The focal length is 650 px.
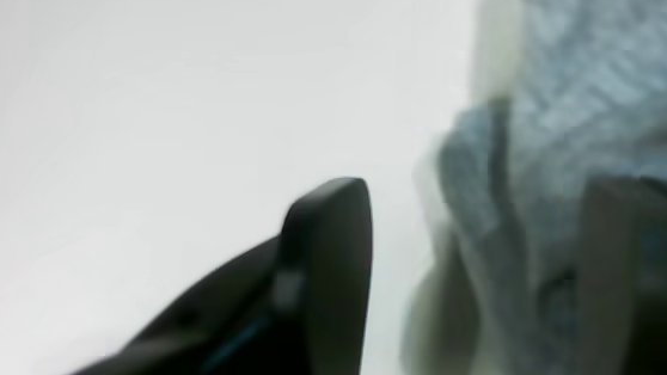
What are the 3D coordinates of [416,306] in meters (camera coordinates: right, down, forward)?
(0.021, 0.029, 0.160)

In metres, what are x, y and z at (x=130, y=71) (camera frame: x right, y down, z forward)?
(-0.044, -0.026, 0.170)

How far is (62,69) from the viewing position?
0.561 feet

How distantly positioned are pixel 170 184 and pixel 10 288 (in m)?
0.04

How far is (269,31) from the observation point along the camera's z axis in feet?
0.55

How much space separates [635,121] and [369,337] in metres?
0.08

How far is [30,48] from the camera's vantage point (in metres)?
0.17

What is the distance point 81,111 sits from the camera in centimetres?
17.0

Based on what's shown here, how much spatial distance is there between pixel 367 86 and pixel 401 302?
54 mm

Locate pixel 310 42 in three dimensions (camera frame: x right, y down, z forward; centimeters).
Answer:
(-0.4, -3.4, 16.7)

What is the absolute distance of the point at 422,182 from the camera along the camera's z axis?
0.16 meters

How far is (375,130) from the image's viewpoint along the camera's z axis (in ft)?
0.54

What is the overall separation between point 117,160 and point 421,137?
2.76 inches

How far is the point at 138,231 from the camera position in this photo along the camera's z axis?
16.7 cm

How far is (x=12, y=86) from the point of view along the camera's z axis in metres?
0.17

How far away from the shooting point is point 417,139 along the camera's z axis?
162 millimetres

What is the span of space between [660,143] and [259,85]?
3.70 inches

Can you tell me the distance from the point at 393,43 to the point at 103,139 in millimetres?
71
